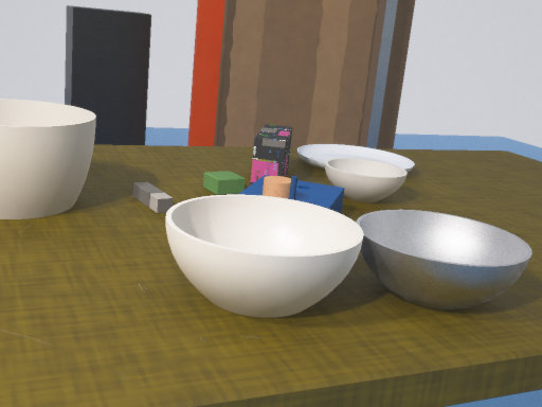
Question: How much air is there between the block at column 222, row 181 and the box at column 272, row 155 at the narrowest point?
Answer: ~0.9 inches

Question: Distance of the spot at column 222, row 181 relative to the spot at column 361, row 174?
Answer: ~7.1 inches

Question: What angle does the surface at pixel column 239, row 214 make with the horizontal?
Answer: ~75 deg

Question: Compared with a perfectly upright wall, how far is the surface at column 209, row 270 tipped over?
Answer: ~19 deg

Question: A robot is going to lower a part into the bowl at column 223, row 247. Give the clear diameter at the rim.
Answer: ~5.1 inches

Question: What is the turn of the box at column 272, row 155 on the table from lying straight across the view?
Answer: ~84 deg

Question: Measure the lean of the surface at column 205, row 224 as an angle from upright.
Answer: ~21 deg

